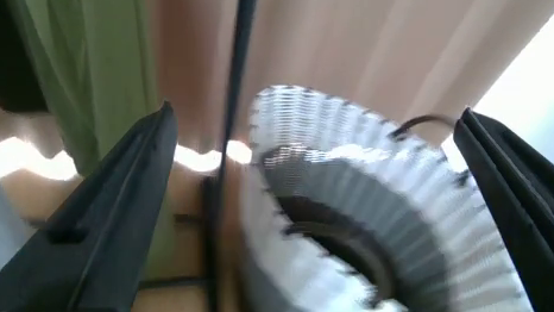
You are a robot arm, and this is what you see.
[request] Is pixel <496, 103> at a shallower depth than pixel <291, 98>?
[reply] no
[request] Which of pixel <187, 210> or pixel <410, 267> is the shorter distance from the camera?
[reply] pixel <410, 267>
[request] How far does the camera sit from pixel <159, 278> (m)?
[reply] 0.84
[request] How far away does pixel <226, 4> sit from the point where this was shot (m)?
[reply] 0.77
[request] camera to pixel <360, 224> distance pls
I need it in m.
[reply] 0.87
[request] In three-dimensional space, how far apart are pixel <291, 98> and pixel <360, 224> (m)?
[reply] 0.33
